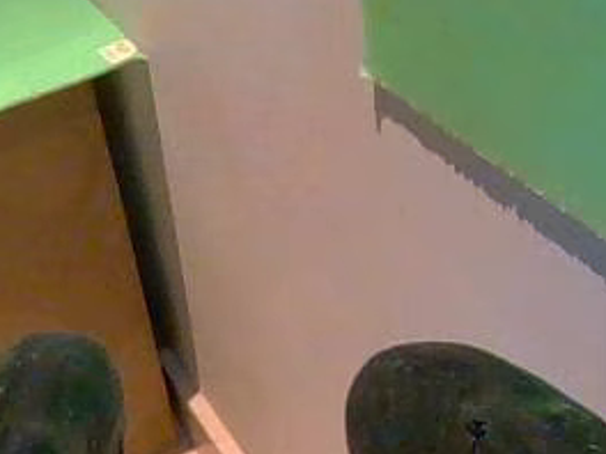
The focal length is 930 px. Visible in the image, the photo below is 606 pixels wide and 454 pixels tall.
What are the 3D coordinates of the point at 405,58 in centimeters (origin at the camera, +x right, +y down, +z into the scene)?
(3.5, -5.9, 34.8)

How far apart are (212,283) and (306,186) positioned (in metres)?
0.27

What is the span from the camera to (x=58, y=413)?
7.9cm

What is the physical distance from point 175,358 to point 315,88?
20.79 inches

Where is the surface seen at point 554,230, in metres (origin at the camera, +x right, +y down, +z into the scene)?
(0.080, 0.002, 0.315)

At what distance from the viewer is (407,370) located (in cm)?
9.4

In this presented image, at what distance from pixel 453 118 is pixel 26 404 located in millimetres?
272

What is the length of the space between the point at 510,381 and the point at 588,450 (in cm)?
1.2

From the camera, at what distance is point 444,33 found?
322 millimetres

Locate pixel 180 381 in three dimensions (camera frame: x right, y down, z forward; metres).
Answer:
(-0.122, 0.154, 0.905)

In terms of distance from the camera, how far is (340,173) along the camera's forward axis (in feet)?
1.48

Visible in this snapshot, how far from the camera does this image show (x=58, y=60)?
26.58 inches

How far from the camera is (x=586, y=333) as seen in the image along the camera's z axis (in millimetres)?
320

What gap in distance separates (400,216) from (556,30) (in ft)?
0.49

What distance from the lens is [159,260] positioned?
2.797 ft

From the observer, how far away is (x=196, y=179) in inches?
27.05

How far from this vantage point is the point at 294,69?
0.46 meters
